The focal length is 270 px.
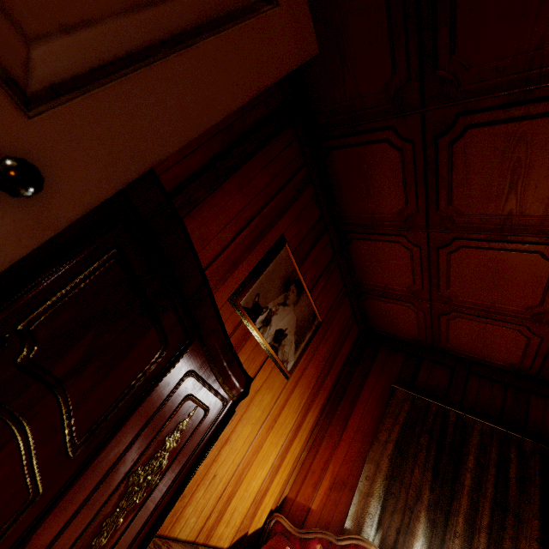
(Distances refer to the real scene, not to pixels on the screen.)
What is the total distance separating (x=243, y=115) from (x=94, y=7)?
1206 millimetres

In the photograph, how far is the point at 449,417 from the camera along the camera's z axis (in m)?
2.49

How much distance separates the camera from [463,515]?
6.68ft

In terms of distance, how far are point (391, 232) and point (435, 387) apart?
1733mm

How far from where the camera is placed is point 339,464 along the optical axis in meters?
2.64

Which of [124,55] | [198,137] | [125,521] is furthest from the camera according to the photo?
[198,137]

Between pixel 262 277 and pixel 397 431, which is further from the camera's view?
pixel 397 431

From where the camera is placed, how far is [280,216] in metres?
1.93

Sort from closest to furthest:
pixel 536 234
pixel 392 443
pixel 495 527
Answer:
pixel 536 234, pixel 495 527, pixel 392 443

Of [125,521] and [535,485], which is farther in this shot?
[535,485]

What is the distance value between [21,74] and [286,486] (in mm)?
3201

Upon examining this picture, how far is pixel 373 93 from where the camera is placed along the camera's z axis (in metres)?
1.60

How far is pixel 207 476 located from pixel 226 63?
84.6 inches

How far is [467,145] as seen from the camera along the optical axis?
1.52 metres

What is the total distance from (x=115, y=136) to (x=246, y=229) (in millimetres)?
1216

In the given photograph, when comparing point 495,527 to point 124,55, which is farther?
point 495,527

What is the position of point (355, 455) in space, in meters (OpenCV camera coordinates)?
(0.78, 1.74, 2.64)

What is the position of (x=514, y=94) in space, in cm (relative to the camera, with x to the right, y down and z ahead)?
(112, -84, 128)

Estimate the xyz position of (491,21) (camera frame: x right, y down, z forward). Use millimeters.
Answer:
(921, -1074, 1163)

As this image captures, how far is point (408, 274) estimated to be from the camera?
2441mm

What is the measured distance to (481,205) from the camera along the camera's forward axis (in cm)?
170

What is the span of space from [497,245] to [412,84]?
3.84 ft

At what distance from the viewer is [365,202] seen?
2.16 meters
